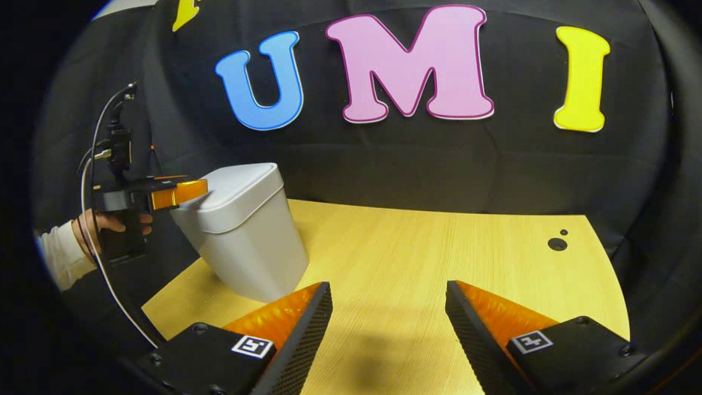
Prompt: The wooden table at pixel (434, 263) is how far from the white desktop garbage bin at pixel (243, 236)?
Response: 16.0 inches

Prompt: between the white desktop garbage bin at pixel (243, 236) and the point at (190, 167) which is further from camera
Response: the point at (190, 167)

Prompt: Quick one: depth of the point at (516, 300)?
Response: 14.0 inches

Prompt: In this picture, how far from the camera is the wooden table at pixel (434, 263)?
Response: 20.1 inches

